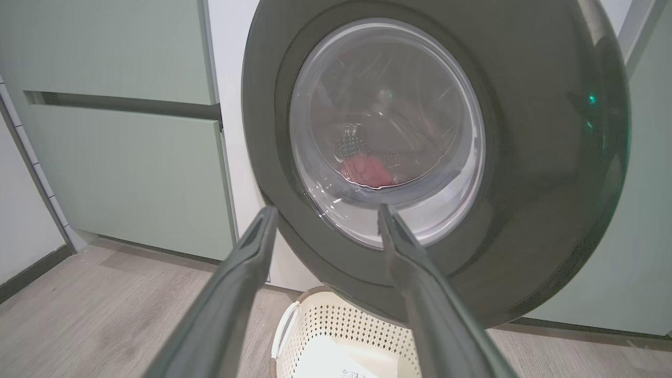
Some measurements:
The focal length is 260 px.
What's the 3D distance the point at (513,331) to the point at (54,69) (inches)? 47.8
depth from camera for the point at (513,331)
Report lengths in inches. 25.0
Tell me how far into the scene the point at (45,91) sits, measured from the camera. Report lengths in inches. 21.5
